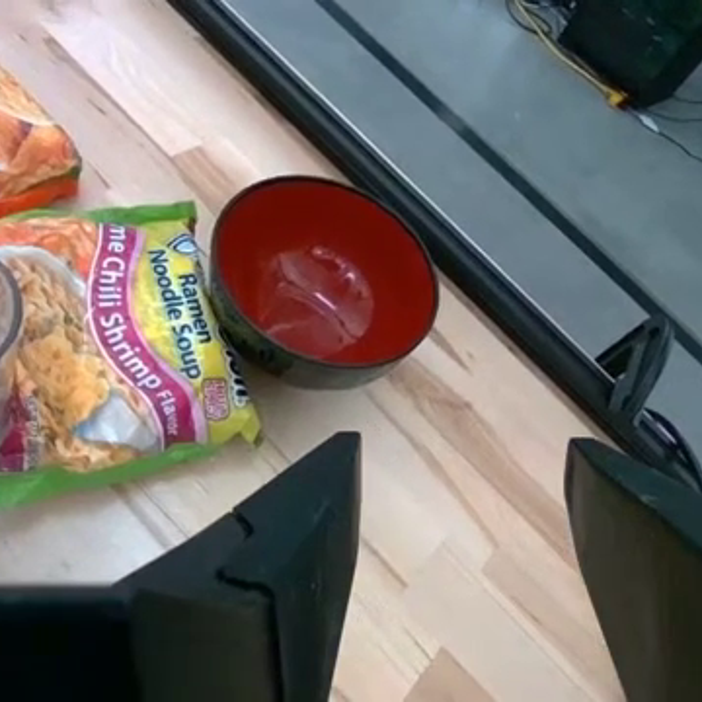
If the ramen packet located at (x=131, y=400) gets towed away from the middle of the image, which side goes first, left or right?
left
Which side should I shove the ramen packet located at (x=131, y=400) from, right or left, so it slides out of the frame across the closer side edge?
right
